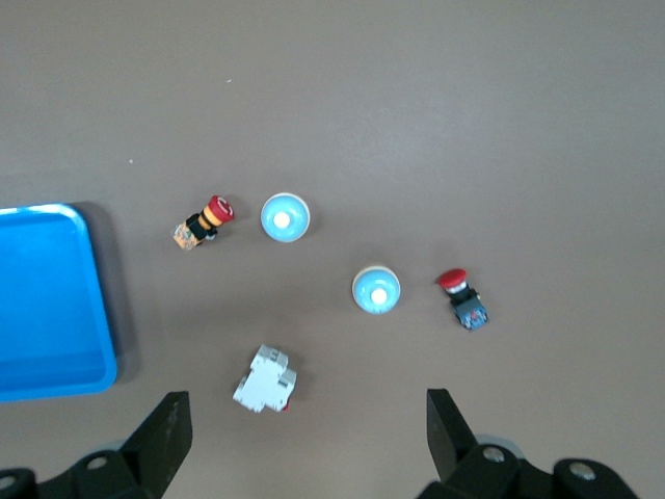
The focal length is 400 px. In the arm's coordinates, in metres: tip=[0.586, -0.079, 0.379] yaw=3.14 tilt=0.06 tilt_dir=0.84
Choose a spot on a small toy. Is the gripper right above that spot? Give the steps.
Small toy: at (464, 300)
Where the gripper would land: (335, 249)
Gap right in the image ≈ 0.169 m
Gap up in the image ≈ -0.067 m
Image right, in the arm's axes = (cos(yaw), sin(yaw)) = (cos(3.14), sin(3.14)) = (-1.000, 0.002)
Image up, in the arm's axes = (-sin(yaw), cos(yaw)) = (-0.002, -1.000)
Move = gap right · image right + gap up · image up = 0.169 · (-1.000, 0.002) + (-0.067) · (-0.002, -1.000) = (-0.169, 0.067) m
Target = tip + move = (0.586, -0.079) + (-0.169, 0.067) = (0.417, -0.012) m
Distance to move = √((-0.169)² + 0.067²) = 0.182 m
Lined up (within 0.02 m)? 0.182 ≥ 0.02, so no
